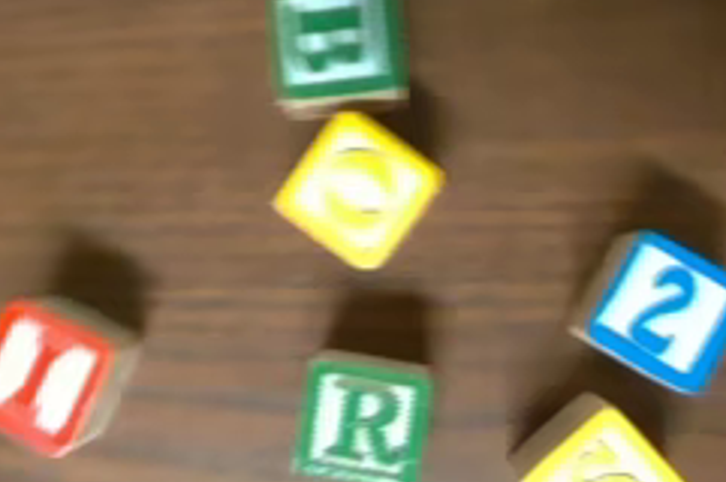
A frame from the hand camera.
Is it true that the blue-edged cube @ (664, 308) is anywhere but the right half of the image? Answer: no
Tearing strips off a print of this image starting at its top, which of the green-edged cube @ (369, 393) or the blue-edged cube @ (664, 308) is torn away first? Answer: the blue-edged cube
To pass between the blue-edged cube @ (664, 308) and the green-edged cube @ (369, 393) without going around either, which side of the green-edged cube @ (369, 393) should the fingers skim past, right or left? Answer: right
